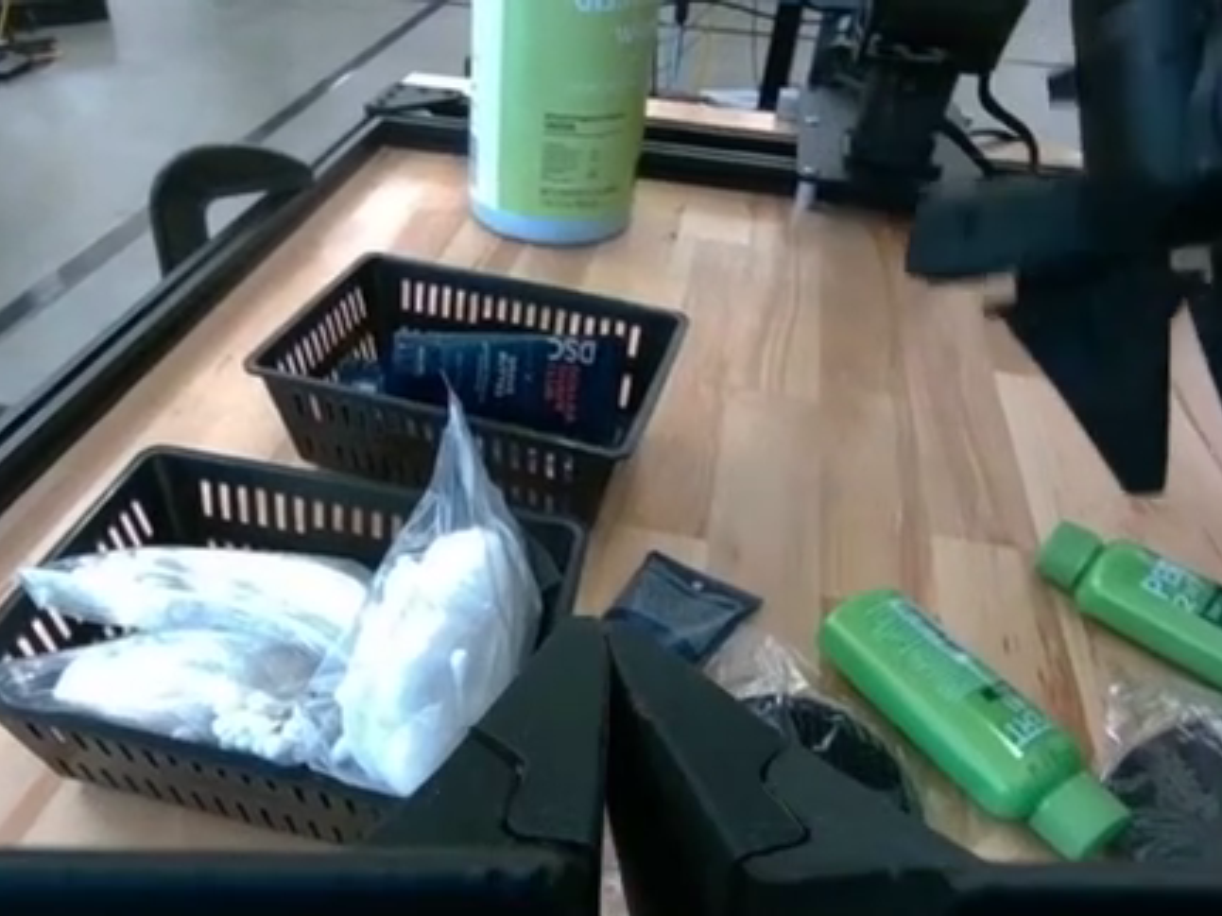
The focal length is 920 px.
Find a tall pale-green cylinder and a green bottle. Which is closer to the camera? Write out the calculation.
Tall pale-green cylinder: pixel (559, 52), depth ≈ 49.5 cm
Green bottle: pixel (990, 738), depth ≈ 26.6 cm
Comparison: 26.6 < 49.5
Closer: green bottle
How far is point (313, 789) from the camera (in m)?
0.22
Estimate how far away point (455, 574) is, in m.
0.22
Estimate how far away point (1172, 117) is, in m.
0.28
